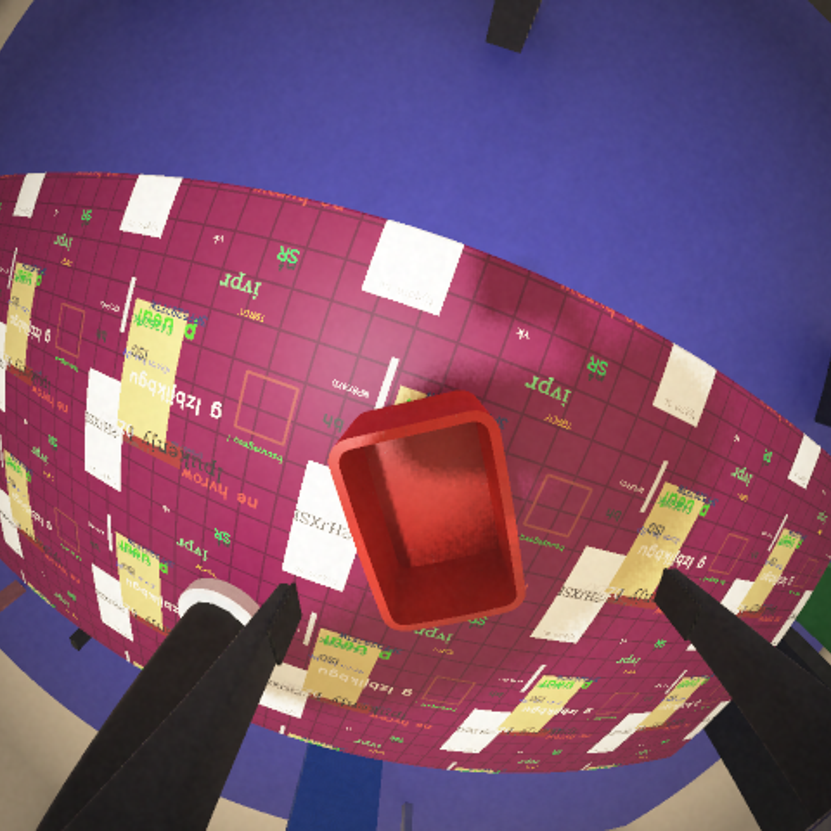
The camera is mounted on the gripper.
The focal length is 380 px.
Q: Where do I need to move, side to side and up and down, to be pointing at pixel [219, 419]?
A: 17.0 cm to the left, 1.7 cm up
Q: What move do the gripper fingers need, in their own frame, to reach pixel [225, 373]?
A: 16.0 cm to the left, 5.1 cm up, 16.2 cm forward
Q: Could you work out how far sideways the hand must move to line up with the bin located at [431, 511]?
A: 1.4 cm to the left
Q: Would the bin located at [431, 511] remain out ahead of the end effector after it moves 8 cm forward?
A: Yes
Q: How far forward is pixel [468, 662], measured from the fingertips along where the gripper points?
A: 16.9 cm
